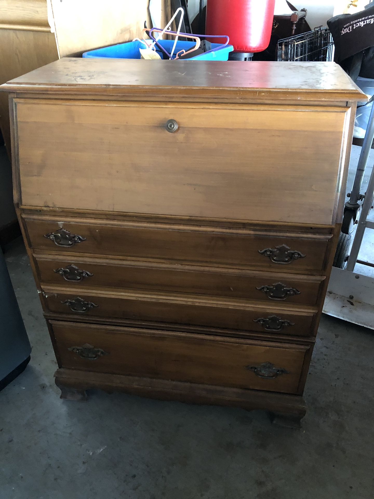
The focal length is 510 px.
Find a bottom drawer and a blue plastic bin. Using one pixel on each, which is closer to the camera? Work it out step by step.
Bottom drawer: at (181, 356), depth ≈ 147.9 cm
Blue plastic bin: at (166, 44), depth ≈ 187.5 cm
Depths: 147.9 < 187.5
Closer: bottom drawer
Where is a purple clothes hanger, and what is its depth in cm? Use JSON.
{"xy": [186, 35], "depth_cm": 180.4}
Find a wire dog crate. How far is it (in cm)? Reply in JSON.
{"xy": [307, 46], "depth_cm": 257.3}
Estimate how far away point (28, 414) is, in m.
1.585
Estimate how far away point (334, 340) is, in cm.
182.9
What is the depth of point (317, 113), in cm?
116.4
